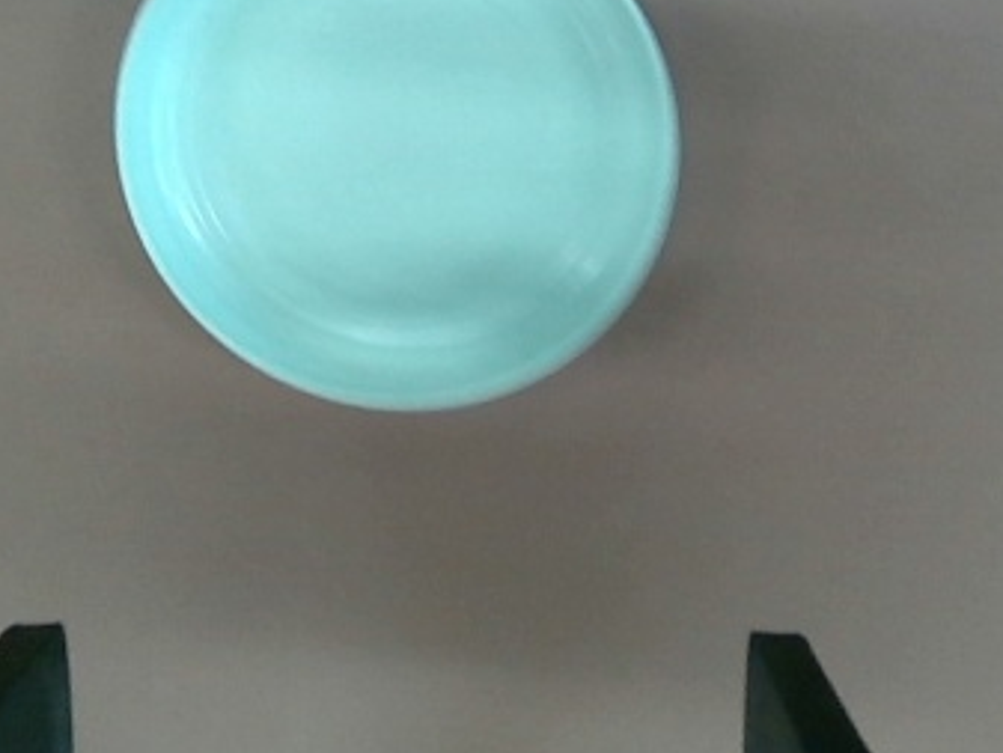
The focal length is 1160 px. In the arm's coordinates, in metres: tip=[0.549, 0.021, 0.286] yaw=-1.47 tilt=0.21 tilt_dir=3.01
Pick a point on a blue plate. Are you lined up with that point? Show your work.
Blue plate: pixel (400, 126)
Going straight down, the gripper lands at: (492, 170)
Error right in the image ~ -0.035 m
Error up in the image ~ 0.017 m
Image right, in the arm's axes = (cos(yaw), sin(yaw)) = (cos(-1.47), sin(-1.47)) = (0.101, -0.995)
Image up, in the arm's axes = (-sin(yaw), cos(yaw)) = (0.995, 0.101)
Move = error right * image right + error up * image up = -0.035 * (0.101, -0.995) + 0.017 * (0.995, 0.101) = (0.013, 0.037) m
Goal = tip + move = (0.549, 0.021) + (0.013, 0.037) = (0.562, 0.058) m
Distance to move = sqrt(0.013**2 + 0.037**2) = 0.039 m
Lined up (within 0.02 m)? 0.039 >= 0.02, so no
